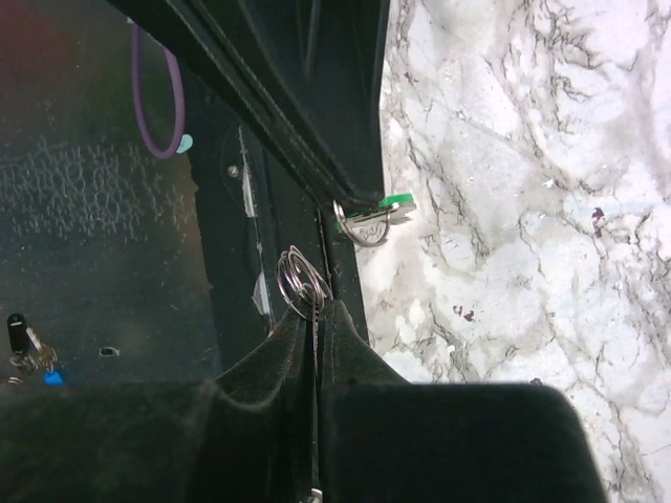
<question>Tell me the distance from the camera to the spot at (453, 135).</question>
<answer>Around 36.5 cm.</answer>
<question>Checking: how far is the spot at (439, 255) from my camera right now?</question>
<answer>It's 37.0 cm away.</answer>
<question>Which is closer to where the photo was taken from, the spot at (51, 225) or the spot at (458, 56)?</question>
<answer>The closer one is the spot at (458, 56).</answer>
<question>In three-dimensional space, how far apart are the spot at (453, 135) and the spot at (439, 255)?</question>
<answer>About 10.7 cm.</answer>
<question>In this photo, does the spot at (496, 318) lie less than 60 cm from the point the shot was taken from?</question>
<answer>Yes</answer>
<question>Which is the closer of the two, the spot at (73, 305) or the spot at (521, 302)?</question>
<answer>Looks like the spot at (521, 302).</answer>
